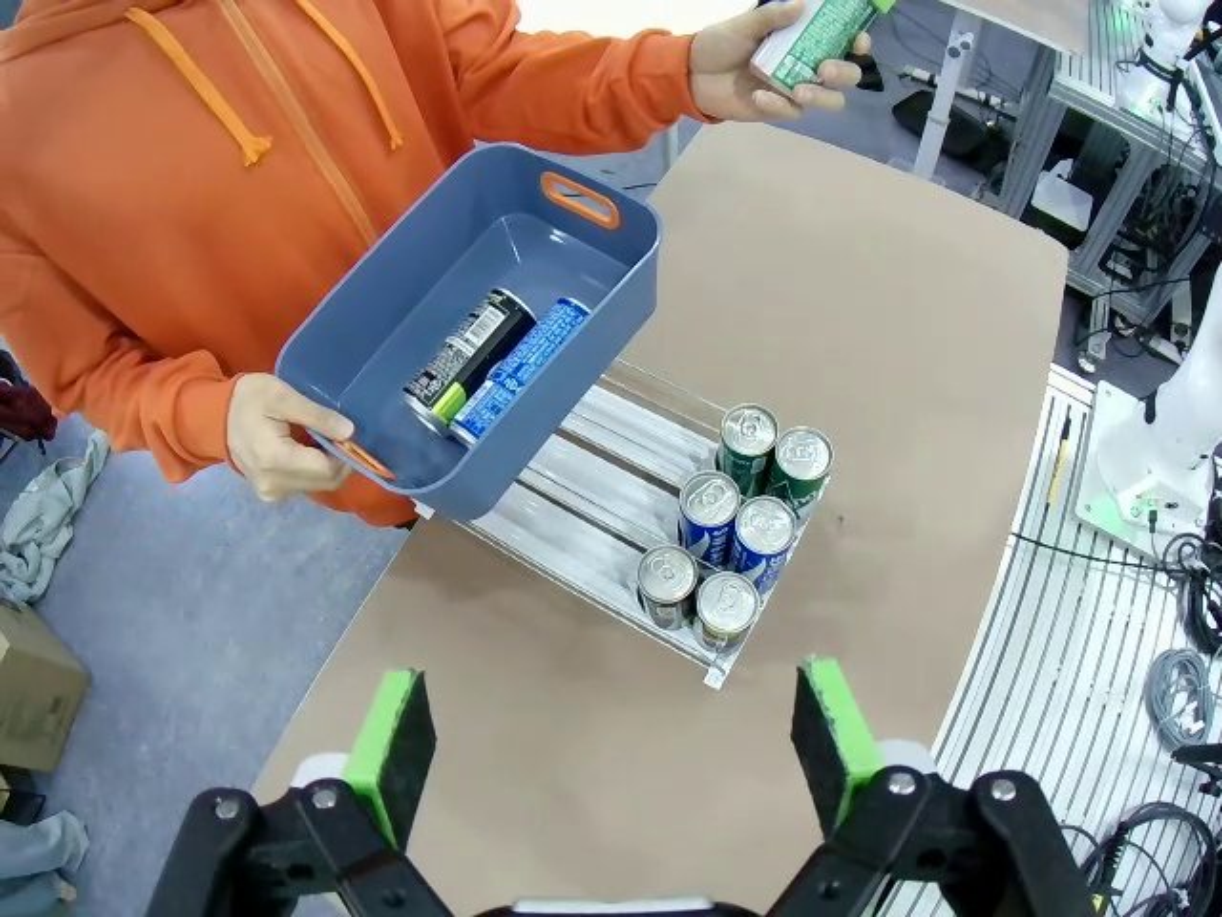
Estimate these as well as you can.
1. Once the picture is rotated 180 degrees, which would have the smaller top-origin y pixel value, the dark can at column 493, row 329 or the blue can at column 766, row 526?
The blue can
2. If the blue can at column 766, row 526 were packed so it is in the same image column as the dark can at column 493, row 329, would that mean pushing it right?
No
3. If this photo were flipped top-to-bottom, would the dark can at column 493, row 329 be to the right or left of the blue can at column 766, row 526?
Left
